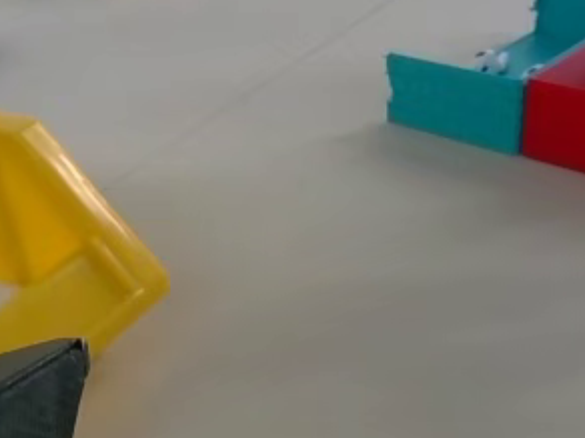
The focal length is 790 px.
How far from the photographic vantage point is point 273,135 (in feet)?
1.419

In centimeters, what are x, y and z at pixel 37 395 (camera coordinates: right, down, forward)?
(-2.7, 1.9, 8.2)

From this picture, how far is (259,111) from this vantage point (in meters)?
0.463

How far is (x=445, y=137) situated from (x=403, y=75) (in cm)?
3.7

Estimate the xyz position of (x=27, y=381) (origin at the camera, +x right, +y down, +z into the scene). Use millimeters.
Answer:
(-27, 17, 80)

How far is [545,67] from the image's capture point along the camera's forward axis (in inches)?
14.35

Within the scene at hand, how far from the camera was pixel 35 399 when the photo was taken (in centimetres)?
8.1

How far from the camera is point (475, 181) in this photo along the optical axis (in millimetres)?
369

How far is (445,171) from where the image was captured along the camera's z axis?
0.380 metres

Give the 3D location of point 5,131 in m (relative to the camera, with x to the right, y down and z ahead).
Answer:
(-0.095, -0.029, 0.269)

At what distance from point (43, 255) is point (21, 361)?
0.203 m

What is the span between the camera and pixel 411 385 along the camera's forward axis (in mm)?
248

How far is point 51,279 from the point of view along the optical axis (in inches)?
9.78

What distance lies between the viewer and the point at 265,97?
0.480m

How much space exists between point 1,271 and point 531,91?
23.8 cm
